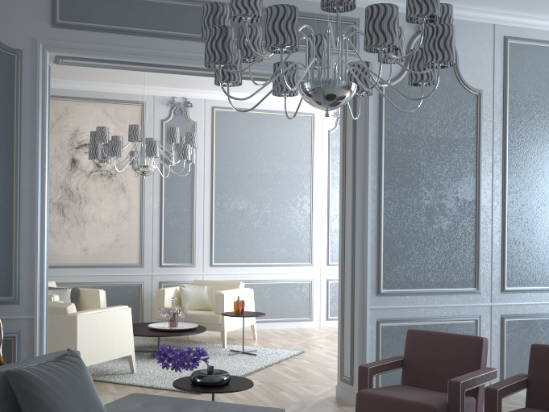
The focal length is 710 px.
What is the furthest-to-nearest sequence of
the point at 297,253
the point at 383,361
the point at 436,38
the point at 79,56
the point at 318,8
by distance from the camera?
the point at 297,253 > the point at 318,8 > the point at 79,56 > the point at 383,361 > the point at 436,38

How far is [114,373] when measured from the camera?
5634mm

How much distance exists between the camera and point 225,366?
6.00m

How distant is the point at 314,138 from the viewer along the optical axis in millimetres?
8667

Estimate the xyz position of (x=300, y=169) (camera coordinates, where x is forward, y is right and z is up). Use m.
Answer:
(8.59, 0.31, 0.43)

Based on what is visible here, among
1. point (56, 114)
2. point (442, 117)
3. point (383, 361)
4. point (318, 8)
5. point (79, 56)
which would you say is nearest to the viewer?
point (383, 361)

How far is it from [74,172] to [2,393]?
5.45 m

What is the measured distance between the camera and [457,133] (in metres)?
5.07

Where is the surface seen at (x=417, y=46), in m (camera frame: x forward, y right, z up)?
(2.55, 0.50, 0.56)

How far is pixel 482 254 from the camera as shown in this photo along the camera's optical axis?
201 inches

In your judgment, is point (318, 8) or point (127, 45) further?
point (318, 8)

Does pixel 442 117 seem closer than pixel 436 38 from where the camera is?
No

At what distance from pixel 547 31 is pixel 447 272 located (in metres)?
1.95

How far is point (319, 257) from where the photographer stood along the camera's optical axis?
866 centimetres

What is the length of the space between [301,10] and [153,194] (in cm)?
380

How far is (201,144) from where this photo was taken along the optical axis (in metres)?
8.16

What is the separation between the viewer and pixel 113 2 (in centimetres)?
424

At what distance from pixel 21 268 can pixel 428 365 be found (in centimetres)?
234

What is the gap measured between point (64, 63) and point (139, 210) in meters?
3.66

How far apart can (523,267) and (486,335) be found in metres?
0.57

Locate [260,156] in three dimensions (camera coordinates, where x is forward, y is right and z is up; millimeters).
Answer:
(8417, -163, 576)

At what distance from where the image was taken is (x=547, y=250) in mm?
5320

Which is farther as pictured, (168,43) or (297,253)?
(297,253)
